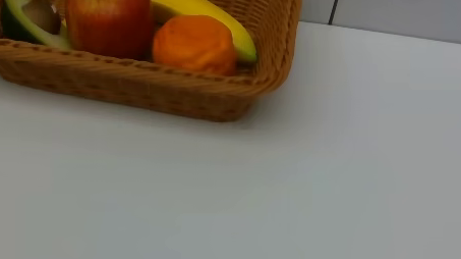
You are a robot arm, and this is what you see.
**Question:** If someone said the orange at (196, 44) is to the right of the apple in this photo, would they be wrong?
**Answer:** no

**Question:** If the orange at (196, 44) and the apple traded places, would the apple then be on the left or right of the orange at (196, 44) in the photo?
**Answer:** right

